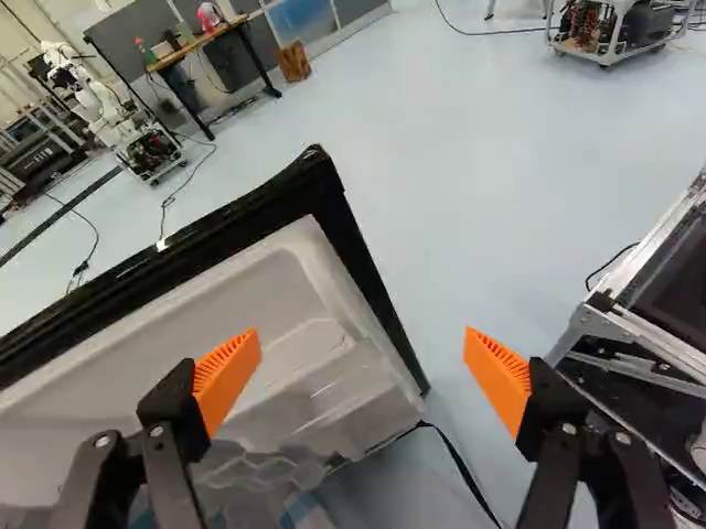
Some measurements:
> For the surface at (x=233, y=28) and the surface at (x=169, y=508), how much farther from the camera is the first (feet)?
About 8.3ft.
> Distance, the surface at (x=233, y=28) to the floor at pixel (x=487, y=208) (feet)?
About 10.7ft.
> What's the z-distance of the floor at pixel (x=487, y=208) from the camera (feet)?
About 3.8ft.
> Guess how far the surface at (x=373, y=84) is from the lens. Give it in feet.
About 7.6ft.
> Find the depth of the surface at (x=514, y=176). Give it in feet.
About 4.0ft.
